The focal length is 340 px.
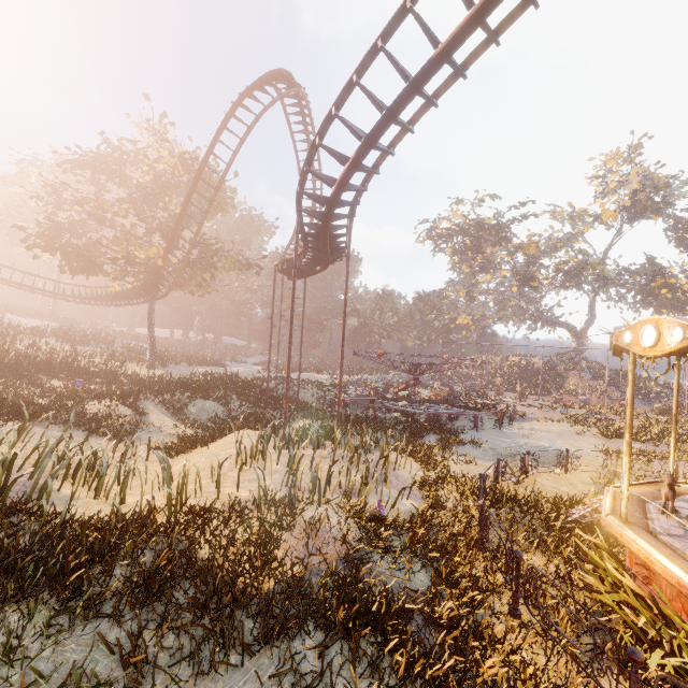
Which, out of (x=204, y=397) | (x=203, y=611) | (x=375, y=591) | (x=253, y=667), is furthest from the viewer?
(x=204, y=397)

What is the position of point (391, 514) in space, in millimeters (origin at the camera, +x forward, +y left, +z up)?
(8875, -1234, -4396)

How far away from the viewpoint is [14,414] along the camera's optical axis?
11.3 metres

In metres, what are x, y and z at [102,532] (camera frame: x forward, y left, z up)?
(6.50, 4.56, -3.56)

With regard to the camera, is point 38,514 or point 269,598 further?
point 38,514

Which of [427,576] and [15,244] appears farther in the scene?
[15,244]

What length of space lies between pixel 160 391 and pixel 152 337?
14.3m

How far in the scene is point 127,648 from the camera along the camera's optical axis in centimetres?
437

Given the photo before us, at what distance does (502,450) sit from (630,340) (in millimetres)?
11372

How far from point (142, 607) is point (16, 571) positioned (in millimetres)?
1618

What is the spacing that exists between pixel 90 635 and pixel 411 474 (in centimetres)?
1002

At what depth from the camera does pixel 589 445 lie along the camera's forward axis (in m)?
18.1

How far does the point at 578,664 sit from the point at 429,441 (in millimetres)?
11103

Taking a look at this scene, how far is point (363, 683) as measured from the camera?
4.09 metres

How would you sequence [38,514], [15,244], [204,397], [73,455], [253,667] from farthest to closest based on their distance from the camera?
[15,244] > [204,397] > [73,455] > [38,514] > [253,667]

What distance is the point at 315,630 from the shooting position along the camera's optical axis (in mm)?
4539

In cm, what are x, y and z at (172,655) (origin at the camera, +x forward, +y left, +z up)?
(430, 215, -389)

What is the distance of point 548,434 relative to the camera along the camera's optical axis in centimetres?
2042

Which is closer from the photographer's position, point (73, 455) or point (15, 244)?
point (73, 455)

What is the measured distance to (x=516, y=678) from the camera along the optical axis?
4.71 metres

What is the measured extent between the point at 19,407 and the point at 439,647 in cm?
1345

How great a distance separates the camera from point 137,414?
15.3m

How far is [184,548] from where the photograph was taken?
19.6ft
